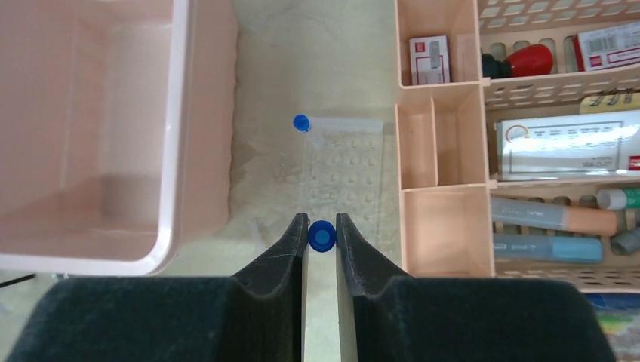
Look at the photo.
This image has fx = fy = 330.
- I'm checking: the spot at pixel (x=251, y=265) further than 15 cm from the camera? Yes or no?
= No
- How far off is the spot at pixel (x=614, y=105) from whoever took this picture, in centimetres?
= 27.8
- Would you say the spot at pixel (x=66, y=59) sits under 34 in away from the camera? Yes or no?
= Yes
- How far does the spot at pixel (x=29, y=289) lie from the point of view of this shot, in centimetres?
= 39.3
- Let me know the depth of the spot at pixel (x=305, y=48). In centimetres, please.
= 36.7
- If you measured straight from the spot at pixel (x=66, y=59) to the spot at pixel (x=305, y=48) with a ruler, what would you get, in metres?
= 0.256
